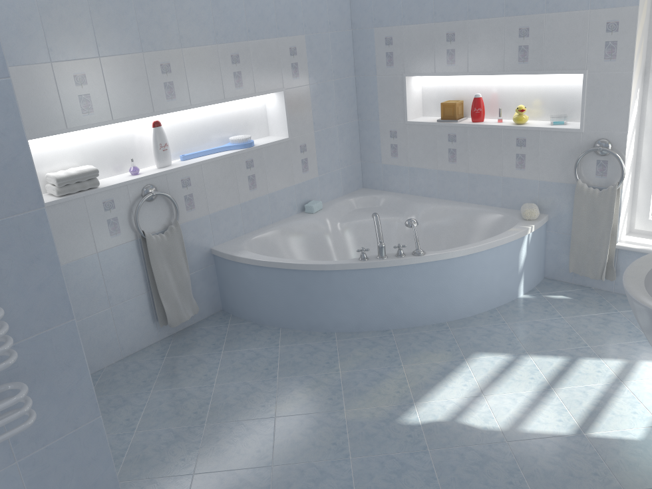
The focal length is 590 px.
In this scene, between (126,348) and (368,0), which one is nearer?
(126,348)

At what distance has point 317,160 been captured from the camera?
4369 millimetres

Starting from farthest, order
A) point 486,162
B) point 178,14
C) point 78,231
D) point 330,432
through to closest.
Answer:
point 486,162 > point 178,14 > point 78,231 > point 330,432

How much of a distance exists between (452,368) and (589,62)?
1902 millimetres

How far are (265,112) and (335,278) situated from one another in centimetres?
146

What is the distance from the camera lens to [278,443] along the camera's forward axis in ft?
8.61

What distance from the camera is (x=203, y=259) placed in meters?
3.76

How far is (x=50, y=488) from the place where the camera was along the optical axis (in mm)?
1717

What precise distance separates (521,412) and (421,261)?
1013 mm

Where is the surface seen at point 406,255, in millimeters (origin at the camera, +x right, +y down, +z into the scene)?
(463, 61, 3374)

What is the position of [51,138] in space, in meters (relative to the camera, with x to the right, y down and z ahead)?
(-1.45, -0.56, 3.13)

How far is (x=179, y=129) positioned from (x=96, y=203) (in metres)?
0.78

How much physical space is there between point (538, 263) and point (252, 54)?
2284 mm

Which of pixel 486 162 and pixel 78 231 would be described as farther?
pixel 486 162

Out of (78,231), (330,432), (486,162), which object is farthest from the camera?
(486,162)

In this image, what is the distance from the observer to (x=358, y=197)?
461 centimetres

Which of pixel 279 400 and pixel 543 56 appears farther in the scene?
pixel 543 56

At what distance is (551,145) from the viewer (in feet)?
12.0

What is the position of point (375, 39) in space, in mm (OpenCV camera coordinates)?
(360, -1488, 4286)

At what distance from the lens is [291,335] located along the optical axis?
11.6 feet

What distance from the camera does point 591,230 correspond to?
11.7 feet

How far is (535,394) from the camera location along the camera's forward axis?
9.15 feet

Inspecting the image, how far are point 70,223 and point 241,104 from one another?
1.46m
